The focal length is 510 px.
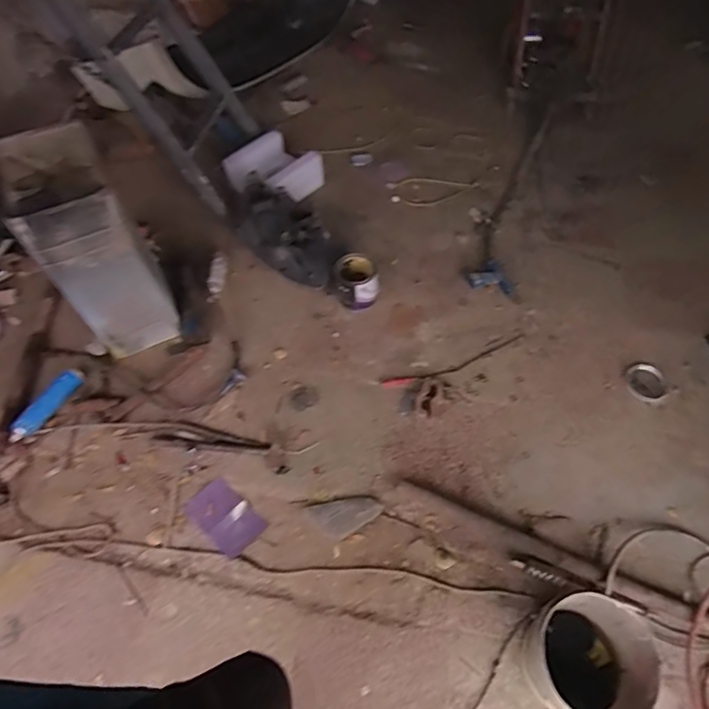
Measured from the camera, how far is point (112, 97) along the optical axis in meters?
2.40

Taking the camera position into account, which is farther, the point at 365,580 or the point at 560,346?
the point at 560,346

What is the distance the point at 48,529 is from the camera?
1.58m

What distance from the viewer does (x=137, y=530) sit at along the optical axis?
1.56 m

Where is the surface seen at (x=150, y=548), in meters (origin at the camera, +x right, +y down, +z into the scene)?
(-0.580, 0.554, 1.524)

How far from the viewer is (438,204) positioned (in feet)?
7.20

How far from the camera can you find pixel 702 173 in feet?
7.09

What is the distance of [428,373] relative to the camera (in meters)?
1.74

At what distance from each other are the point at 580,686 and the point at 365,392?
0.99 meters

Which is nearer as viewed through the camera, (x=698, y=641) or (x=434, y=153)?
(x=698, y=641)

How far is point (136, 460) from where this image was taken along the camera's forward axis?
1669 millimetres

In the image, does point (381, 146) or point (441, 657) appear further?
point (381, 146)

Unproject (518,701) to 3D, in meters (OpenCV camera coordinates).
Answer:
(0.401, 0.839, 1.230)

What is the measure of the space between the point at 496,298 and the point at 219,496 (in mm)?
1171

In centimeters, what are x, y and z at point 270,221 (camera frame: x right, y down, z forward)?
(-32.1, -51.7, 201.4)

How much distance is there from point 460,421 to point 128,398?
1099 millimetres

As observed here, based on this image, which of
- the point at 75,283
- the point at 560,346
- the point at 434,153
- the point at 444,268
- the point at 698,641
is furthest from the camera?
the point at 434,153

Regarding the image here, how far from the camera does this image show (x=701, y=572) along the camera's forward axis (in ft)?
4.42

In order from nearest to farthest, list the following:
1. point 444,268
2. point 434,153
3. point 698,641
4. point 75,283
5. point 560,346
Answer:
point 698,641 < point 75,283 < point 560,346 < point 444,268 < point 434,153

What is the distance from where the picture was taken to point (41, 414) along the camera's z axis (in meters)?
1.75

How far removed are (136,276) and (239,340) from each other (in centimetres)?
39.5

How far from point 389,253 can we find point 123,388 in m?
1.07

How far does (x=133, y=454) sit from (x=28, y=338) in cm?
67.3
